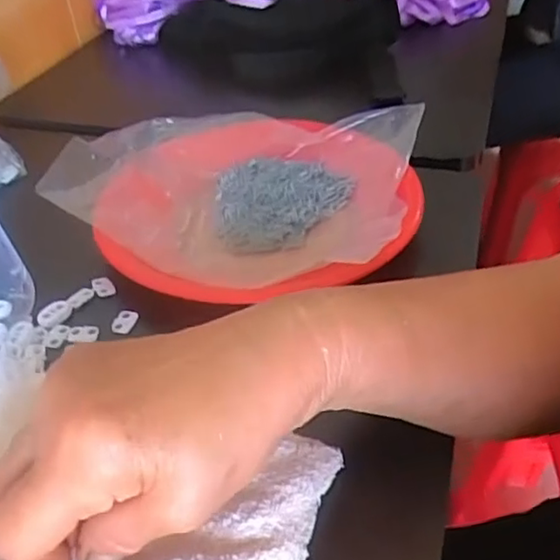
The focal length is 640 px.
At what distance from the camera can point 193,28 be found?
29.75 inches

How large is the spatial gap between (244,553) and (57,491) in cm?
9.1

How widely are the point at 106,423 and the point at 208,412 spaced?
3.3 centimetres

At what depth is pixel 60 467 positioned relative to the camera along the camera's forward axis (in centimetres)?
18.9

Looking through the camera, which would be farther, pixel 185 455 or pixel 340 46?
pixel 340 46

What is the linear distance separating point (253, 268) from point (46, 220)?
231mm

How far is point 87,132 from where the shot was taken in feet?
2.008

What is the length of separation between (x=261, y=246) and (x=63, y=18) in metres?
0.461

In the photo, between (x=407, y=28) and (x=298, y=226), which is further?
(x=407, y=28)

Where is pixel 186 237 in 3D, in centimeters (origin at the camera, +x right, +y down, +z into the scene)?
(-6.5, -3.0, 44.4)

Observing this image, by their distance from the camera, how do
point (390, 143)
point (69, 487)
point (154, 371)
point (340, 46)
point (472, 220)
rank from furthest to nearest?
point (340, 46) → point (472, 220) → point (390, 143) → point (154, 371) → point (69, 487)

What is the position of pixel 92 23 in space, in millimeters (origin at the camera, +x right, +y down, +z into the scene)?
(-228, -313, 785)

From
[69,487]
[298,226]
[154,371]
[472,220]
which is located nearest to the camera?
[69,487]

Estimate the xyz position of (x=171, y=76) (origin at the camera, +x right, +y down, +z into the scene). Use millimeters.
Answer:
(-130, -244, 770)

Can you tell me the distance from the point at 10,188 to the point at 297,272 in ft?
0.948

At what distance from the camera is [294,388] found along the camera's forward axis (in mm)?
227

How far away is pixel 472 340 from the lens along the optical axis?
27.4 centimetres

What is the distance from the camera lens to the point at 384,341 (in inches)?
9.95

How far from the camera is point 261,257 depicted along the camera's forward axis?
1.444 feet

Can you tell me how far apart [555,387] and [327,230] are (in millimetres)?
212

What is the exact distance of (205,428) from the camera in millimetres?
205

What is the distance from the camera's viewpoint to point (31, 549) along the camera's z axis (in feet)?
0.657

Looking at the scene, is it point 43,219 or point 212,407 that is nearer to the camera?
point 212,407
